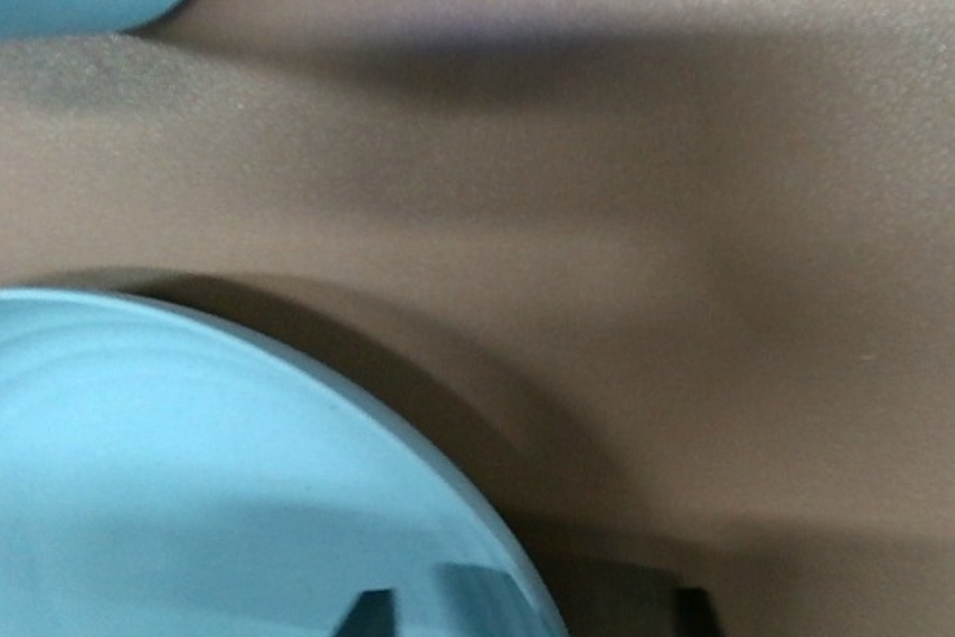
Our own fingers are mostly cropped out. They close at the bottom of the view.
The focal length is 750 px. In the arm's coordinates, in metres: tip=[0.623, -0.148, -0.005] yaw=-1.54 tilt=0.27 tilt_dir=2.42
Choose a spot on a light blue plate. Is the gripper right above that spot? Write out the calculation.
Light blue plate: pixel (187, 497)
Spot straight below the gripper: (535, 618)
Gap right in the picture ≈ -0.082 m
Gap up in the picture ≈ 0.023 m
Picture right, in the arm's axes = (cos(yaw), sin(yaw)) = (cos(-1.54), sin(-1.54)) = (0.031, -1.000)
Picture up, in the arm's axes = (-sin(yaw), cos(yaw)) = (1.000, 0.031)
Move = gap right × picture right + gap up × picture up = -0.082 × (0.031, -1.000) + 0.023 × (1.000, 0.031) = (0.020, 0.083) m
New position = tip + move = (0.623, -0.148) + (0.020, 0.083) = (0.643, -0.065) m
Length of the move = √(0.020² + 0.083²) = 0.085 m
Lined up (within 0.02 m)? 0.085 ≥ 0.02, so no
